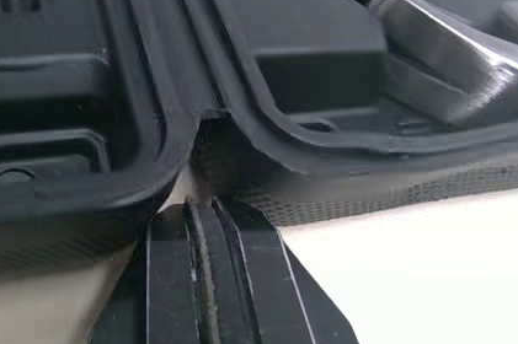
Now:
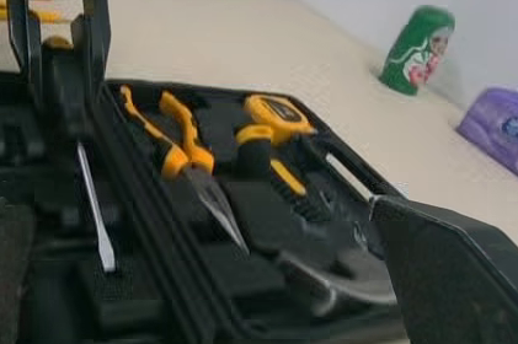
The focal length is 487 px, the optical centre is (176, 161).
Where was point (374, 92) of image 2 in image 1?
out of view
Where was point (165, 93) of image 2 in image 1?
out of view
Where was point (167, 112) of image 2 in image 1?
out of view
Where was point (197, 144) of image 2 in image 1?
out of view
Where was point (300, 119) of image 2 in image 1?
out of view
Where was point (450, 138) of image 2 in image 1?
out of view
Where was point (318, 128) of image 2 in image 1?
out of view
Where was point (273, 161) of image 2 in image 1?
out of view
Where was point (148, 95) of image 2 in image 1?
out of view
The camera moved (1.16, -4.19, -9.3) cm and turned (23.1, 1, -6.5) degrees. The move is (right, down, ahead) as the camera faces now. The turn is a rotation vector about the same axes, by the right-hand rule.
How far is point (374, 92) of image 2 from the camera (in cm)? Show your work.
In image 1: out of view, so can't triangulate
Depth ≈ 60.2 cm
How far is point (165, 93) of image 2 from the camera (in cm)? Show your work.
In image 1: out of view, so can't triangulate
Depth ≈ 36.2 cm
